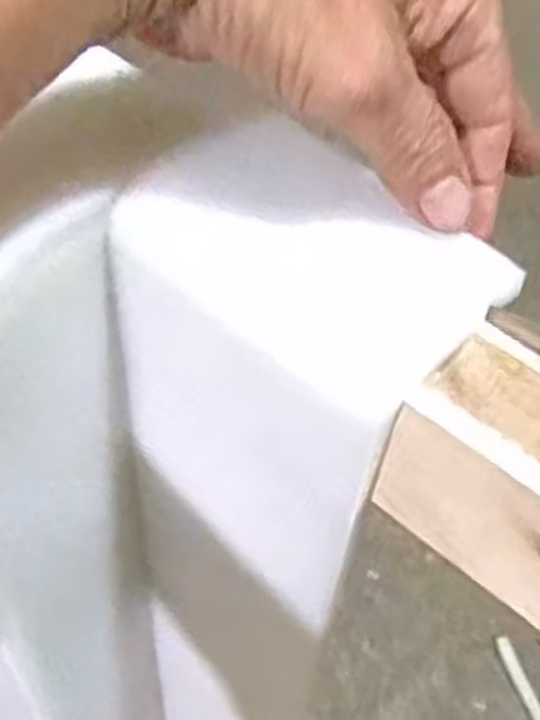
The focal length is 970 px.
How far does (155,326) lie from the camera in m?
0.319

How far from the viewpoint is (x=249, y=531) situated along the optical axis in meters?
0.364

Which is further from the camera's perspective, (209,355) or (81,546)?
(81,546)

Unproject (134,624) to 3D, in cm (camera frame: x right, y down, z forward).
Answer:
(-7.2, 14.0, 50.4)

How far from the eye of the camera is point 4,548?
0.358 m

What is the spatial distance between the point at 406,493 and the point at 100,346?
117mm

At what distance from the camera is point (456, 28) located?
0.267 m

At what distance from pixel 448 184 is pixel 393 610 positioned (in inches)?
23.06

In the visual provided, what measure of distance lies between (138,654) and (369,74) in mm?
384

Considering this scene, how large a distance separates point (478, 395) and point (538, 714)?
58.5cm

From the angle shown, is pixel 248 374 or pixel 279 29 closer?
pixel 279 29

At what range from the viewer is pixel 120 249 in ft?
0.994

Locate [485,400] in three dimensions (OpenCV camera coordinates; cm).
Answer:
(5.8, 1.1, 26.1)

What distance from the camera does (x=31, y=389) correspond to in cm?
31.7

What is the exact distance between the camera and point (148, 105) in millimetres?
320

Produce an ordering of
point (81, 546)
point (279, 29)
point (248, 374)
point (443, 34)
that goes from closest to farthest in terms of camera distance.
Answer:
point (279, 29), point (443, 34), point (248, 374), point (81, 546)

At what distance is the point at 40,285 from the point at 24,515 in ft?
0.344

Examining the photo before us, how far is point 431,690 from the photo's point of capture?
76.6cm

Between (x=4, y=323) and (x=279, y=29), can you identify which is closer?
(x=279, y=29)

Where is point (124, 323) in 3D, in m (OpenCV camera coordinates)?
(-0.048, -0.011, 0.328)

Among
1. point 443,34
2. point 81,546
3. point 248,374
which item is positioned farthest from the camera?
point 81,546

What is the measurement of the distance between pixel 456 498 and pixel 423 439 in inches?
0.80

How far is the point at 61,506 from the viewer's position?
1.234ft
